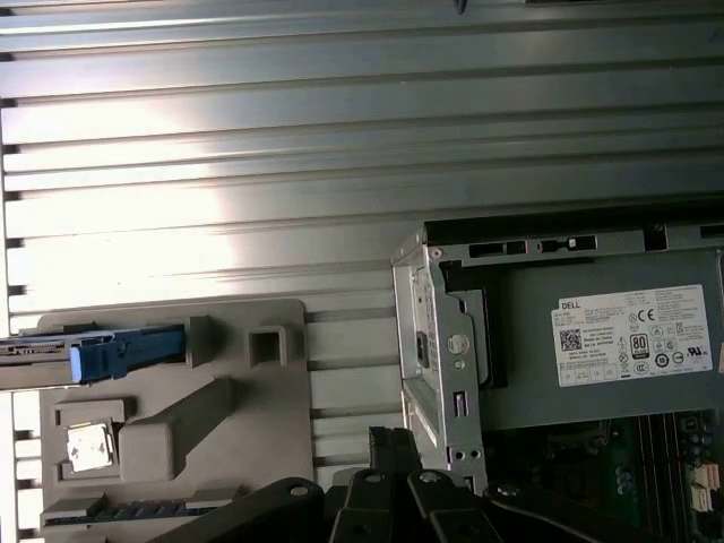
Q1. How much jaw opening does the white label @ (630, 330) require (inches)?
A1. ~1.7 inches

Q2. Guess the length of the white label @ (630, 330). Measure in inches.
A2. ~3.1 inches

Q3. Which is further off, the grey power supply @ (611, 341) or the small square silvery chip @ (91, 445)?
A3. the small square silvery chip

